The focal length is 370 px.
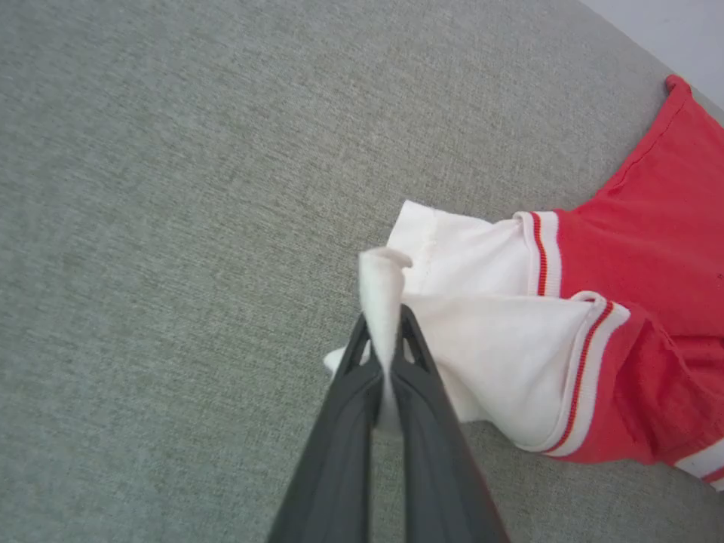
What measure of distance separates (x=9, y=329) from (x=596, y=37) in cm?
38.4

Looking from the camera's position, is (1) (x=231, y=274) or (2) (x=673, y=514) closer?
(1) (x=231, y=274)

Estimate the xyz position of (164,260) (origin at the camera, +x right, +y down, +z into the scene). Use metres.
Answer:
(-0.066, -0.004, 0.132)

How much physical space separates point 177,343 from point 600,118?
0.25m

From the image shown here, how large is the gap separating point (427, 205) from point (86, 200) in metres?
0.12

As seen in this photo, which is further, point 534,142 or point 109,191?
point 534,142

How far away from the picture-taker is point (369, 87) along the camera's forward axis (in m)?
0.17

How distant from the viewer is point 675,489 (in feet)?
0.53

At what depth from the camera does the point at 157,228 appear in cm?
13.4

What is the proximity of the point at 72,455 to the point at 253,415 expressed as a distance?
2.10 inches

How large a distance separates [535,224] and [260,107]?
12.6 centimetres

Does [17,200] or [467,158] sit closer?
[17,200]

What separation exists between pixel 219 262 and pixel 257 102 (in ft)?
0.22

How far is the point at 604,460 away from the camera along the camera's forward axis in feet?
0.50

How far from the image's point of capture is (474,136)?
17.5cm

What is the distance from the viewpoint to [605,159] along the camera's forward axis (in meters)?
0.20

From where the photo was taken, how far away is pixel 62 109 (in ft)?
0.44

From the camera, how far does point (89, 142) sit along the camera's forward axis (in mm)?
135

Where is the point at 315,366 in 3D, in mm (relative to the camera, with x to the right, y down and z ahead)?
(-16, 34, 136)

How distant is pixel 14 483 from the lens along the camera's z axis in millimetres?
115

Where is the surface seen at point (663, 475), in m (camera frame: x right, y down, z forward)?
(0.142, 0.098, 0.161)
